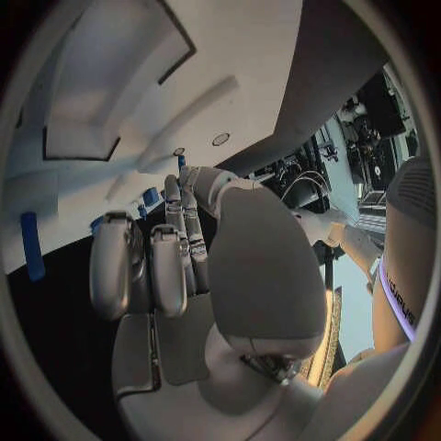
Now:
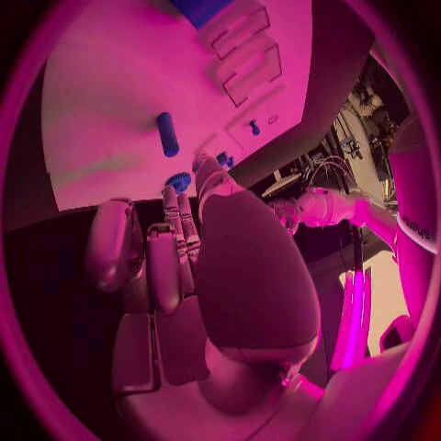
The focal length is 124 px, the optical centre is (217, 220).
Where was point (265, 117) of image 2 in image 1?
[205, 137]
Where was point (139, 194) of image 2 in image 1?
[67, 240]
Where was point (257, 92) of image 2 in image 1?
[168, 102]
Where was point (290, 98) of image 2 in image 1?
[253, 103]
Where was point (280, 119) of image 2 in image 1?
[238, 134]
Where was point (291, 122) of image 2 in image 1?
[258, 135]
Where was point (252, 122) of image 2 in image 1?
[177, 151]
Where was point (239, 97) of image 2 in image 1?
[101, 146]
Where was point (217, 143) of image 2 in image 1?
[133, 183]
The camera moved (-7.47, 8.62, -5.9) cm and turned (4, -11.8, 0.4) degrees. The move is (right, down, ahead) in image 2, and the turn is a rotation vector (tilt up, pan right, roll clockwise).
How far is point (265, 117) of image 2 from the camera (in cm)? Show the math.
In image 1: (205, 137)
Lens distortion: too large to triangulate
Estimated depth ≈ 18.1 cm
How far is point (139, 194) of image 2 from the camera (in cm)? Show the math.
In image 1: (67, 240)
Lens distortion: too large to triangulate
Estimated depth ≈ 23.1 cm
